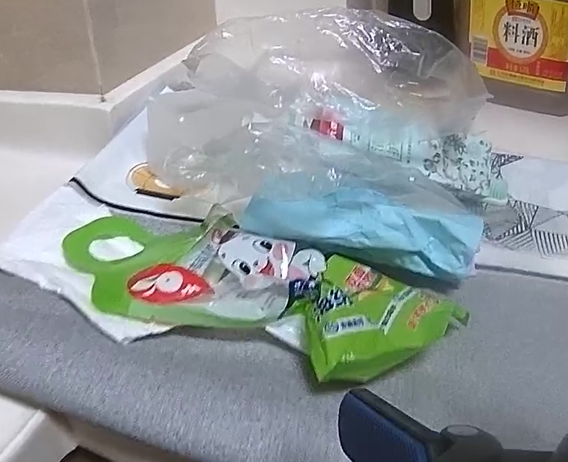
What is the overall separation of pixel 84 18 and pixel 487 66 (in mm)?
410

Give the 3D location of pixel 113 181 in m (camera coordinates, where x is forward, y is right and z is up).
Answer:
(0.410, -0.125, 0.037)

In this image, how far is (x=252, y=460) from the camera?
0.212 m

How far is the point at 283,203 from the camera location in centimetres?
33.9

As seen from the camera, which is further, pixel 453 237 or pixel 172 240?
pixel 172 240

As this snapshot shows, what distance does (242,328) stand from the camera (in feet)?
0.955

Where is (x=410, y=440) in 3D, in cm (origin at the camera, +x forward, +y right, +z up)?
(11.0, 2.7, -4.2)

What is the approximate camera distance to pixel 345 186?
339 mm

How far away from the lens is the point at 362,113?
340mm

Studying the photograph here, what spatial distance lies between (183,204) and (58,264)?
0.104 m

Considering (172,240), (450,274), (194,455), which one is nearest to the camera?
(194,455)

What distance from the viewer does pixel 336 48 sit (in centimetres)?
32.1

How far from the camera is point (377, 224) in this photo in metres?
0.313

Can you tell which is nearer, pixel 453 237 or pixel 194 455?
pixel 194 455

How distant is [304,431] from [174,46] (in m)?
0.430

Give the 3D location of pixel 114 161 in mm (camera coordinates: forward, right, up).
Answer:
(420, -127, 54)

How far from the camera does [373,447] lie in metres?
0.126

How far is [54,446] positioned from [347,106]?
252mm

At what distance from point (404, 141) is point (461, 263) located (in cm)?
8.9

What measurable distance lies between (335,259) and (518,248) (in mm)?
131

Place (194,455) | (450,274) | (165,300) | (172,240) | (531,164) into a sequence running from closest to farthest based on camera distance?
(194,455)
(165,300)
(450,274)
(172,240)
(531,164)

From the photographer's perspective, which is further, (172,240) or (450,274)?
(172,240)

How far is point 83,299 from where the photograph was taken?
287 millimetres
